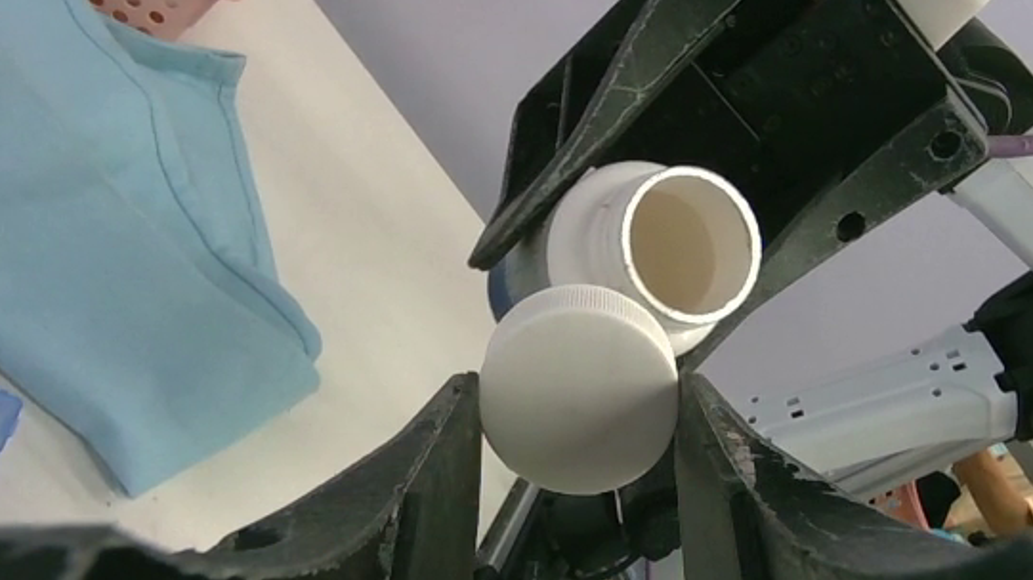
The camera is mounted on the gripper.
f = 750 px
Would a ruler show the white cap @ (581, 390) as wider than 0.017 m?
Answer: Yes.
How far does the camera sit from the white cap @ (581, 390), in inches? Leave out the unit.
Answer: 5.4
